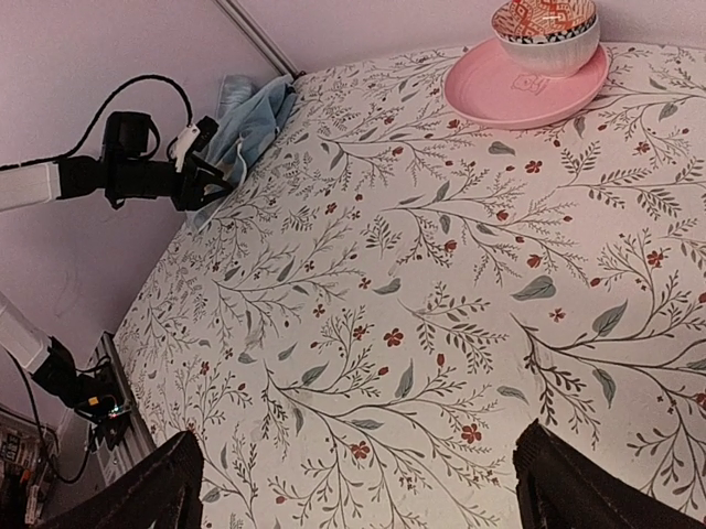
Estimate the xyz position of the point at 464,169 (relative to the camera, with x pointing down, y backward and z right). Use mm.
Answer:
(-93, -358, 110)

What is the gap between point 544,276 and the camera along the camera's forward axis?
0.26m

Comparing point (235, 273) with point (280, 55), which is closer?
point (235, 273)

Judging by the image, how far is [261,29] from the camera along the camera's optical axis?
0.72 meters

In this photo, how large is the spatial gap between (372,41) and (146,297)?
63.1 cm

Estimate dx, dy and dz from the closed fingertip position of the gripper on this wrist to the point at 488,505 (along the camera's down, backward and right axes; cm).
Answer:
(10.4, -10.3, 8.4)

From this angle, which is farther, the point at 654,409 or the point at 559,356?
the point at 559,356

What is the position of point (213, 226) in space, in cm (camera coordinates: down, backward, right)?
(-6.0, -60.5, -23.9)

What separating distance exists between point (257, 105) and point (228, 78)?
14.4 cm

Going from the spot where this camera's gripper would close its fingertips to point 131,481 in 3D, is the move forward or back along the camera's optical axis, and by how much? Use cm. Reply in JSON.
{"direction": "back", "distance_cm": 2.9}

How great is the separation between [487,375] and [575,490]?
191mm

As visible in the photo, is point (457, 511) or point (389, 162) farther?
point (389, 162)

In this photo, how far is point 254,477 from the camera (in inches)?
11.86

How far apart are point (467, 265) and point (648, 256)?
148 millimetres

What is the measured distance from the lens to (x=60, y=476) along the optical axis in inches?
20.31

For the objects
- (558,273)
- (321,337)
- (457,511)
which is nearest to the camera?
(457,511)

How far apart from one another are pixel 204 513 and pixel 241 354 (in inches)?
7.20

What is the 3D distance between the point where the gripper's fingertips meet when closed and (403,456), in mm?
180

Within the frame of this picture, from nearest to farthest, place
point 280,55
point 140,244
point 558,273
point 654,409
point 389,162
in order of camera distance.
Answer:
point 654,409 → point 558,273 → point 389,162 → point 140,244 → point 280,55

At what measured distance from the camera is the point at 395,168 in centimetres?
41.9

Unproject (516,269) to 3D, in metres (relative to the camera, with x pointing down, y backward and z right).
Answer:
(0.006, -0.275, 0.126)

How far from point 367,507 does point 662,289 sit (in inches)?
10.29

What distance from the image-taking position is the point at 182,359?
45.9 centimetres

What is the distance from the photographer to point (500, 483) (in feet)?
0.66

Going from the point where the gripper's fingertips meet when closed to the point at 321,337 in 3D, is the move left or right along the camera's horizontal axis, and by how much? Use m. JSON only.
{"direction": "left", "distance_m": 0.033}

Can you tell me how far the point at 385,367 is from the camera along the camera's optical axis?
11.61 inches

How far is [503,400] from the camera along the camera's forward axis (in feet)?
0.75
